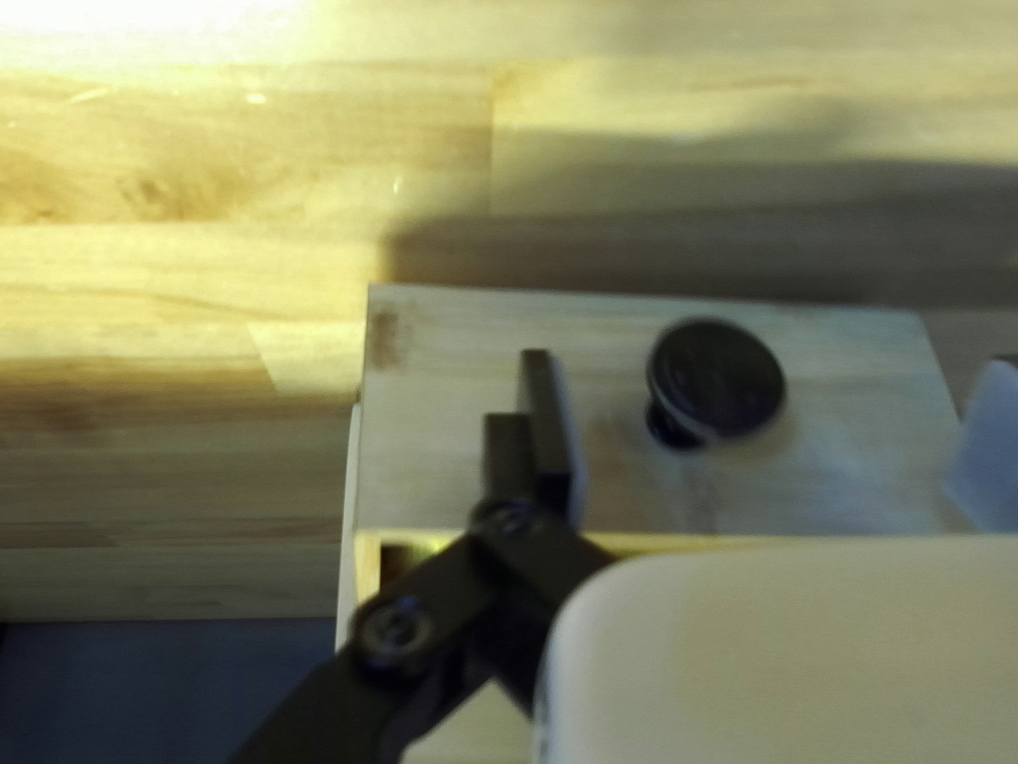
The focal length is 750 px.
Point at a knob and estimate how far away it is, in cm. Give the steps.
Location: (714, 385)
Edge pixels: (647, 384), (785, 384)
Apparent size = 785 - 647 = 138 px
Actual size ≈ 3.1 cm
Depth = focal length · actual size / apparent size = 750 · 3.1 / 138 = 16.8 cm
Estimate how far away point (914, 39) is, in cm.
14.7
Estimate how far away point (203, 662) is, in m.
0.615
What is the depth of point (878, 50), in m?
0.149
